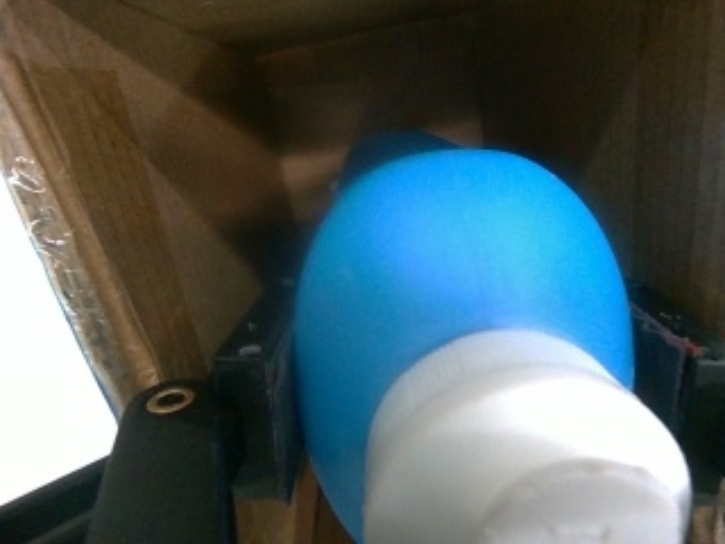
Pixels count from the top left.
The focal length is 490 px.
The range from the camera to the white cap seen at (x=517, y=452) is 4.8 cm.
Along the camera's viewing axis, the spot at pixel (x=418, y=341) is 6.8 cm out.
Measured in 3D, the distance from the white cap seen at (x=517, y=452) to the blue rounded bottle seen at (x=461, y=273) is 2.8 cm.
The estimated depth of the blue rounded bottle seen at (x=461, y=273) from the camera is 6.9 cm.
For the spot at pixel (x=708, y=64) versus the spot at pixel (x=313, y=57), closer to the camera is the spot at pixel (x=708, y=64).
The spot at pixel (x=592, y=132) sits 10.9 cm from the camera.
The camera sees the spot at pixel (x=483, y=141) at a depth of 23.6 cm.
